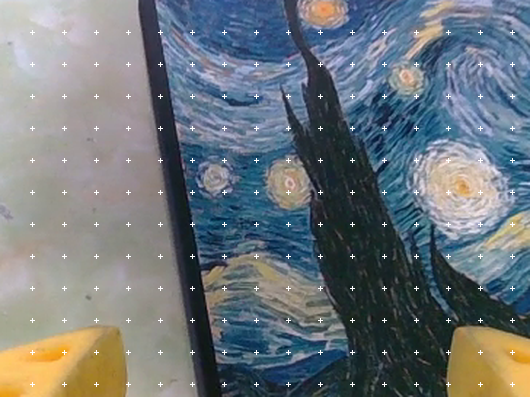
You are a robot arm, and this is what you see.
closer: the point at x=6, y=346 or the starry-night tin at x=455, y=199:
The starry-night tin at x=455, y=199
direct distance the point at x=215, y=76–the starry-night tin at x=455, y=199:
8.2 centimetres
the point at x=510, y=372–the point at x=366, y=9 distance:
14.1 centimetres
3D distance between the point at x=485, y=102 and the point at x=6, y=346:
19.4 centimetres
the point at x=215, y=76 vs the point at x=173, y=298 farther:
The point at x=173, y=298
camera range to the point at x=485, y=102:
18.4 centimetres
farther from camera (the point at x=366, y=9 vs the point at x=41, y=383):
The point at x=366, y=9
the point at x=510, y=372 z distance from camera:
7.6 centimetres
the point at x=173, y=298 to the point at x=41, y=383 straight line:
16.3 centimetres
